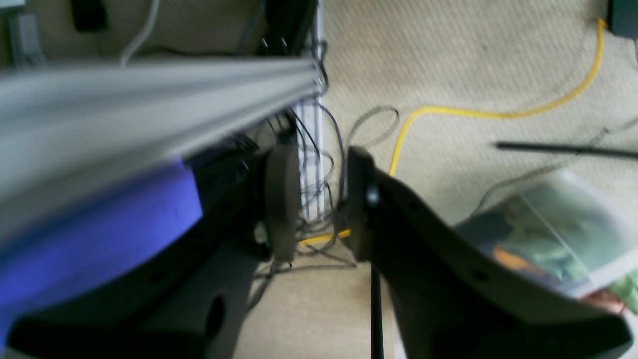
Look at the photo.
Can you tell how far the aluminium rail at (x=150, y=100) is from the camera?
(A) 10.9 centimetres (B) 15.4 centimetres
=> (B)
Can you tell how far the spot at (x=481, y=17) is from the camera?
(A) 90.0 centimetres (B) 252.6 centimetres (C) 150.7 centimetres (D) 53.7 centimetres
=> (D)
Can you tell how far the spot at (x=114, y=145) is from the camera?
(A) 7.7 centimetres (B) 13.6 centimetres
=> (B)
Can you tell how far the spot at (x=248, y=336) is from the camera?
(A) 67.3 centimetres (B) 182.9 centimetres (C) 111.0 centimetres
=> (C)
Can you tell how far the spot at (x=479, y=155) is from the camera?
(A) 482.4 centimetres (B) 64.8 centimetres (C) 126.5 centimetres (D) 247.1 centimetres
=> (B)
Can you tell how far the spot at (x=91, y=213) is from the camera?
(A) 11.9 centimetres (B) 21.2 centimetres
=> (A)
